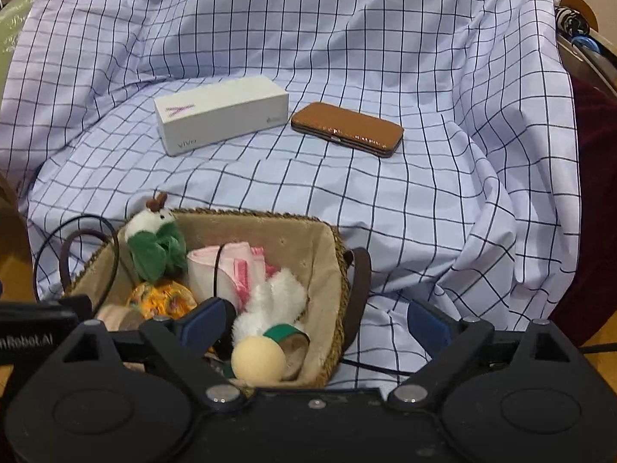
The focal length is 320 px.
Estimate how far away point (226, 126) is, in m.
0.406
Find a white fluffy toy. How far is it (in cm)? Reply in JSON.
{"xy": [272, 297], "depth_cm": 26.9}
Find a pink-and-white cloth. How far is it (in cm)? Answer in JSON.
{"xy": [224, 266], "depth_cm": 28.1}
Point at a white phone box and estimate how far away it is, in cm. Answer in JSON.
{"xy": [221, 117], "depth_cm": 39.1}
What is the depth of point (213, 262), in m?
0.283
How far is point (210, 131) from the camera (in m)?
0.396
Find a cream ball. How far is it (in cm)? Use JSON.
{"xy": [259, 360], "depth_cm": 19.4}
